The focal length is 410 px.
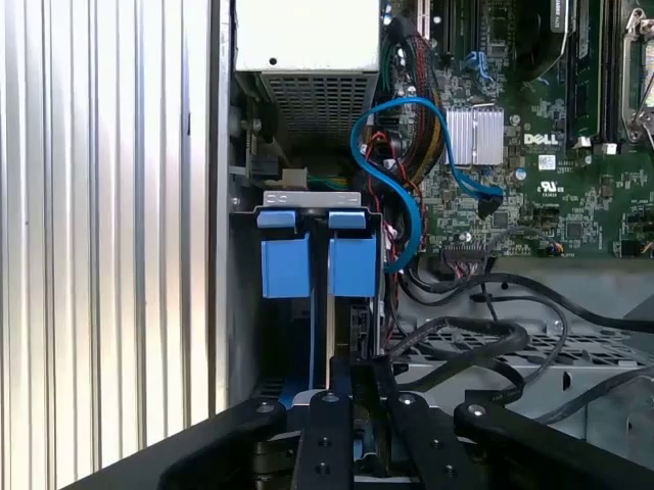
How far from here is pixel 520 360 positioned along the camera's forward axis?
25.2 cm

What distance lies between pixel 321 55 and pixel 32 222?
0.306 metres

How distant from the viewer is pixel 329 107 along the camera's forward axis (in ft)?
0.717

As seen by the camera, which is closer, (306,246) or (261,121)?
(306,246)

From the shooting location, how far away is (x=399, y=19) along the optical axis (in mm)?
253

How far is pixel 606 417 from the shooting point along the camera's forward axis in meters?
0.221

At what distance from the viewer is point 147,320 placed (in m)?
0.340

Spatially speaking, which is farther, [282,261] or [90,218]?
[90,218]

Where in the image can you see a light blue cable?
(408, 197)

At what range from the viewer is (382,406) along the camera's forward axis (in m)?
0.112

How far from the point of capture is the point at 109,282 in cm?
33.9

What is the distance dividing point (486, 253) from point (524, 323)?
6.9 centimetres

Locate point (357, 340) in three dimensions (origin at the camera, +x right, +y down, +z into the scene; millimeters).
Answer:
(14, 42, 189)

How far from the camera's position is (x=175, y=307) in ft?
1.117

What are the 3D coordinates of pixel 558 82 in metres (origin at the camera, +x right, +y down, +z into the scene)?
(0.181, -0.131, 0.312)

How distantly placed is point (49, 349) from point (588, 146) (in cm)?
46.5

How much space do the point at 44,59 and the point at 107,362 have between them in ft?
0.862

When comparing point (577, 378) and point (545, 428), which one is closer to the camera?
point (545, 428)
